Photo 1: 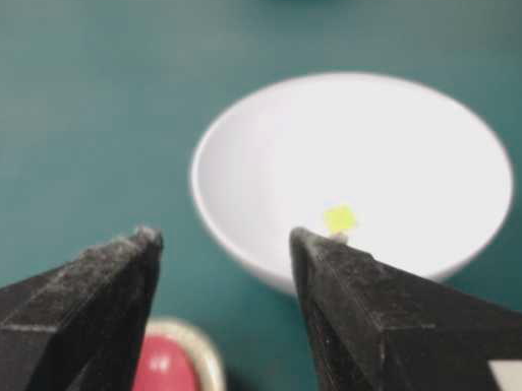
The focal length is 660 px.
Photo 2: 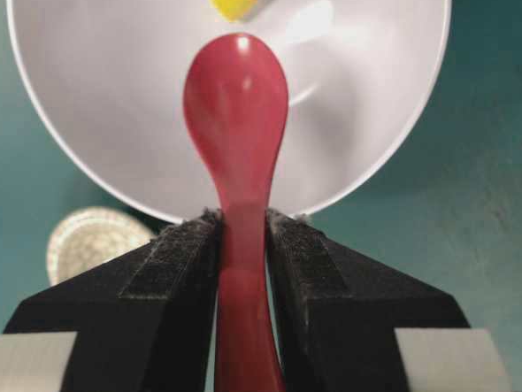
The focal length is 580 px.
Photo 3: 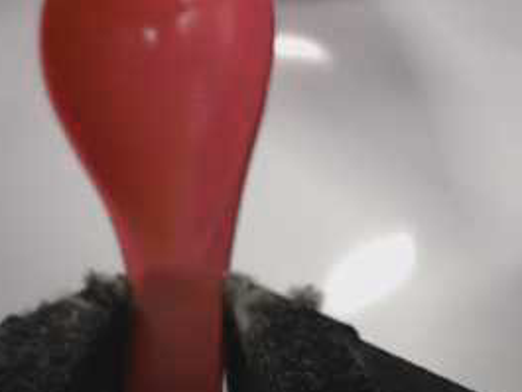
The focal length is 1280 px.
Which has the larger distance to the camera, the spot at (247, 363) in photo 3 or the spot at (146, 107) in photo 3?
the spot at (146, 107) in photo 3

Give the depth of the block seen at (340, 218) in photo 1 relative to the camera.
36.4 centimeters

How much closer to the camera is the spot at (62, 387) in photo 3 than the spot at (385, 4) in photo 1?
46.2 centimeters

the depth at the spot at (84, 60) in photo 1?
52.9 centimeters

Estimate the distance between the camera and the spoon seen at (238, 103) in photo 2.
17.7 centimeters

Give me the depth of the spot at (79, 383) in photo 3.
11.1 centimeters

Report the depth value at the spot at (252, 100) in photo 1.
37.2 centimeters

